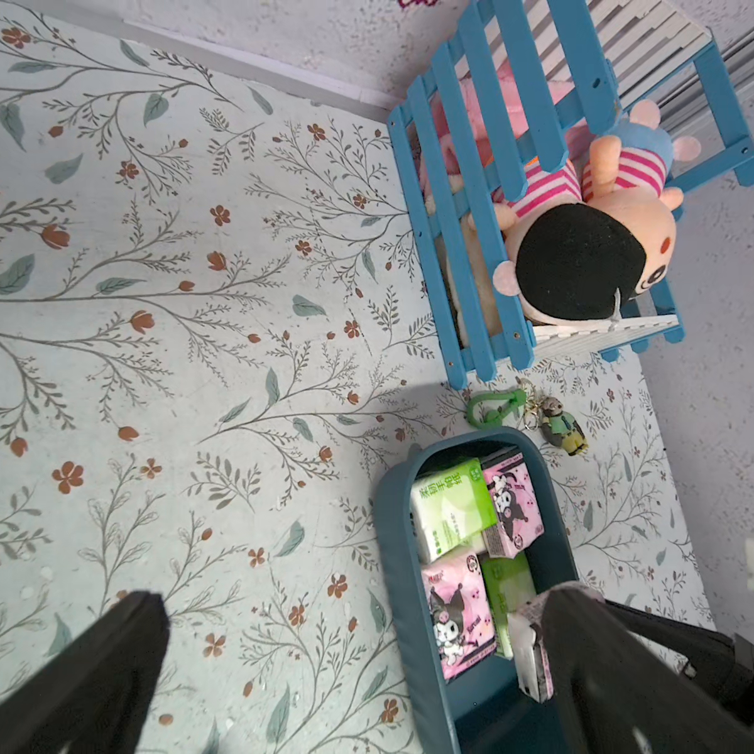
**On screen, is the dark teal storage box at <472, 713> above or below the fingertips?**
below

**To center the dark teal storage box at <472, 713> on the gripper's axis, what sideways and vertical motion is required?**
right by 9.1 cm and down by 31.3 cm

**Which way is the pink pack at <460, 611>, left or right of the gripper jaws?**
right

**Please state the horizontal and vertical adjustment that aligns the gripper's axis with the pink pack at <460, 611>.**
right by 6.9 cm and down by 19.5 cm

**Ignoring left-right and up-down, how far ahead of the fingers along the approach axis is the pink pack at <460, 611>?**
13.8 cm

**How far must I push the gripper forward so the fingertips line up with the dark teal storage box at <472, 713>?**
13.4 cm

